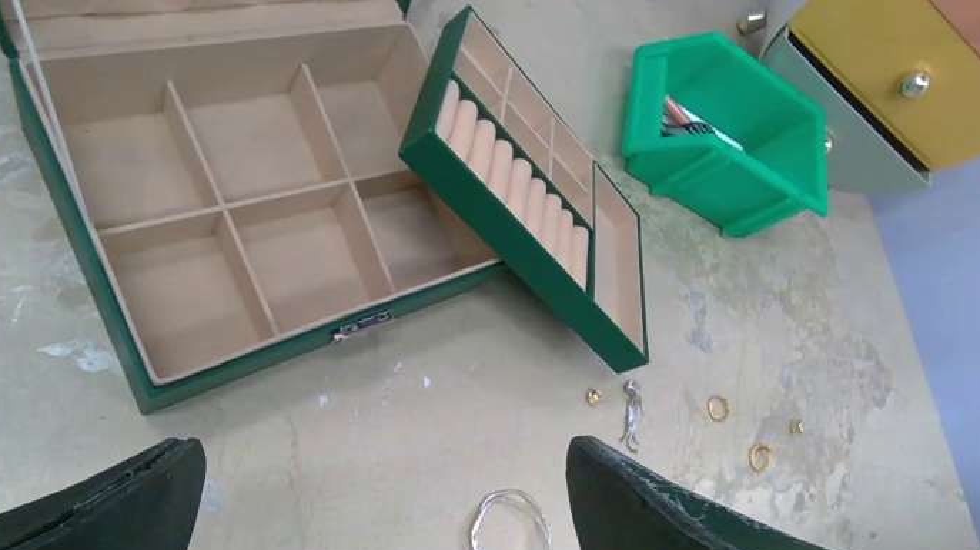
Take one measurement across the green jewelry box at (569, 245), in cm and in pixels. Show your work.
Physical span ≈ 22.4 cm
Endpoints: (428, 72), (647, 340)
Span in the image = sqrt((647 - 428)^2 + (340 - 72)^2) = 346 px
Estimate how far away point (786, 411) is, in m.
0.552
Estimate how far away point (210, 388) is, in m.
0.331
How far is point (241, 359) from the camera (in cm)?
29.2
